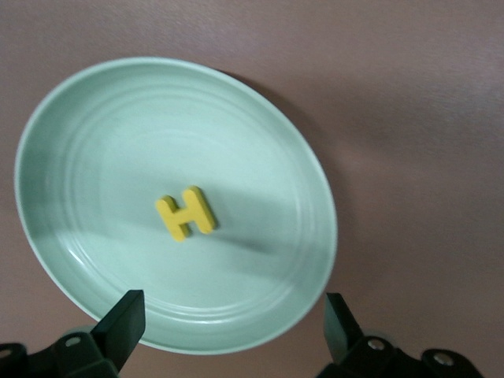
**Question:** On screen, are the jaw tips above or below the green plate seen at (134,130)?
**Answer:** below

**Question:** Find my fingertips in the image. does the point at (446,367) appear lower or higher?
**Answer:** lower

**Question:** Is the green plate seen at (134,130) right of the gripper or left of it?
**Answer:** left

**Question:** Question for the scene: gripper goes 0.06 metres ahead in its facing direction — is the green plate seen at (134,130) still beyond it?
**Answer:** nope

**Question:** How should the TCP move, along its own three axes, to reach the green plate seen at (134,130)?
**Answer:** 0.064 metres to the left, 0.098 metres up, 0.032 metres forward

